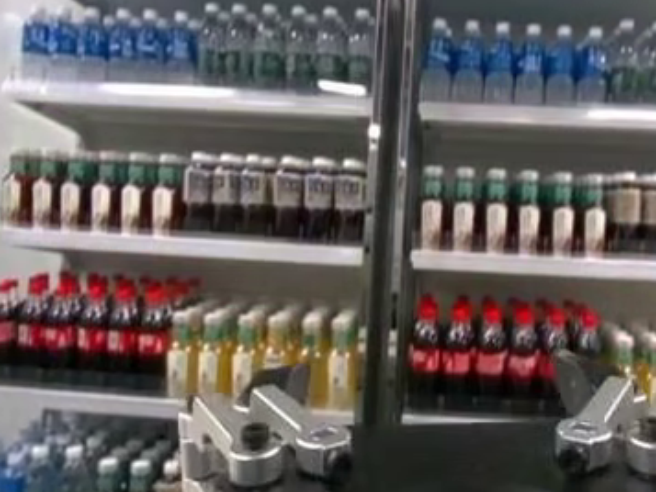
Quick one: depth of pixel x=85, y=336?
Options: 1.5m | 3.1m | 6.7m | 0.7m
1.5m
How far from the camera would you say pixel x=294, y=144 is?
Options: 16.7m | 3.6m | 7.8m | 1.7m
1.7m
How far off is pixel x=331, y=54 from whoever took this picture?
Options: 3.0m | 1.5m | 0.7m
1.5m
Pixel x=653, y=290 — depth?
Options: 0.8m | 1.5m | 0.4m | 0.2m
1.5m
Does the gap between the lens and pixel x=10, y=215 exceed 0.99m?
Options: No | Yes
Yes
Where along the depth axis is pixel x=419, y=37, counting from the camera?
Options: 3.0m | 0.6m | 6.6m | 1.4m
1.4m
